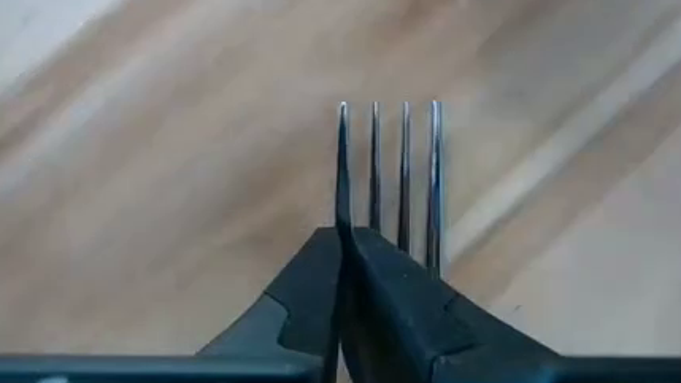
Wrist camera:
Which is closest to the camera between the surface at (100, 27) and the surface at (629, 62)? surface at (100, 27)
How far from the camera would you say the surface at (399, 137) is (cm)? 11.0
Tell me: the surface at (202, 38) or the surface at (465, 323), which is nearer the camera? surface at (465, 323)
The fork at (405, 191) is how far from the camera (cm)? 11.1
